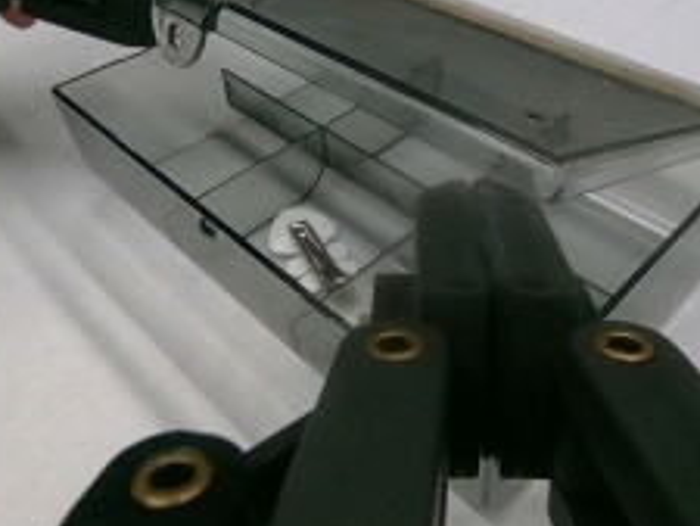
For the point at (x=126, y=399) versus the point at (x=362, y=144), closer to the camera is the point at (x=126, y=399).
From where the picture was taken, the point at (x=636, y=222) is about 21.6 cm away.
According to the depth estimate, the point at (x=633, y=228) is 21.5 cm from the camera.
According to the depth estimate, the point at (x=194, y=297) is 21.4 cm from the camera.
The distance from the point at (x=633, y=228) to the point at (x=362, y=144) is 9.5 cm.
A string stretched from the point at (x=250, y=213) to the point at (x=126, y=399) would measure 7.6 cm.
